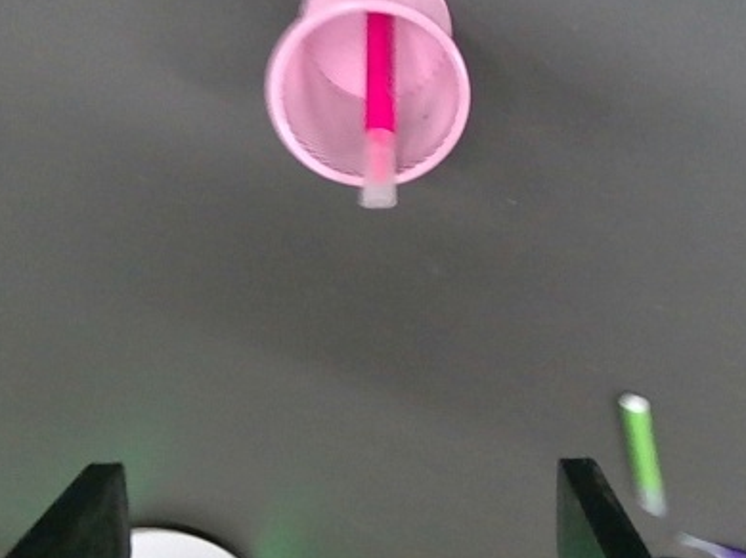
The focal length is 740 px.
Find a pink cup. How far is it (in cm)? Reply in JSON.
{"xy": [316, 67], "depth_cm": 39.5}
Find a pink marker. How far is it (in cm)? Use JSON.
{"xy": [375, 140], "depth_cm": 33.9}
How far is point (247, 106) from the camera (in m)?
0.426
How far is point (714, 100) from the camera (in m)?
0.425
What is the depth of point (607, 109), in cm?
42.7
